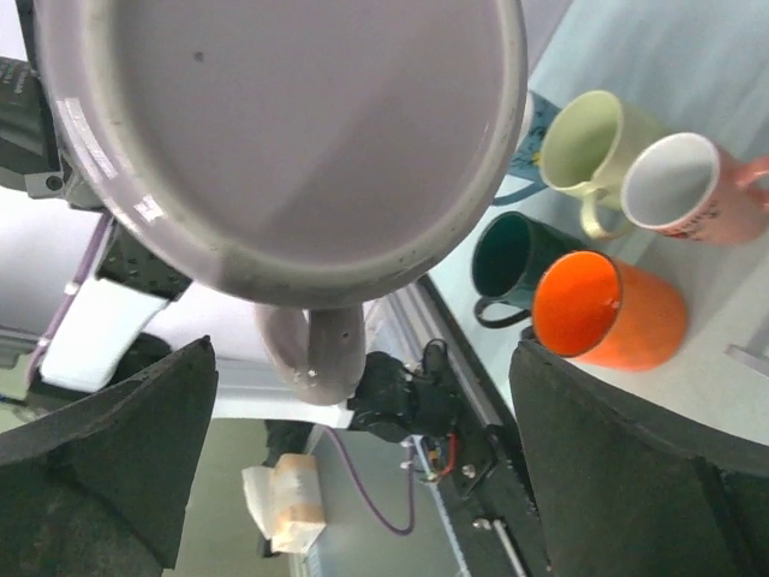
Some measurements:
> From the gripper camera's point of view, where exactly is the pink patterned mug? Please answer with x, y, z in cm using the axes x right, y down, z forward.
[21.9, -4.7, 33.4]
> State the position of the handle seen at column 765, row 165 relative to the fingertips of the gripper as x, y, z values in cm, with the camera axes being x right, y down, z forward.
[24.4, -9.2, 16.3]
